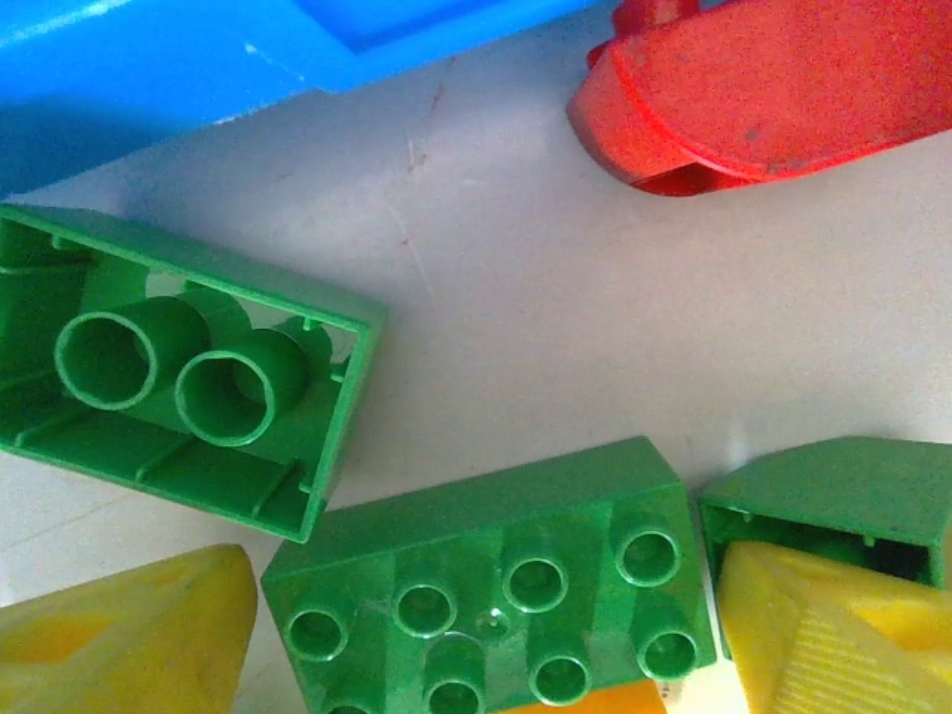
The upturned green brick at (x=179, y=380) lands on which side, right or left, if the image is flipped top-to-bottom?
[A] left [B] right
A
Moving the upturned green brick at (x=179, y=380) which way, right or left, would make it more off-centre in the picture?
[A] left [B] right
A
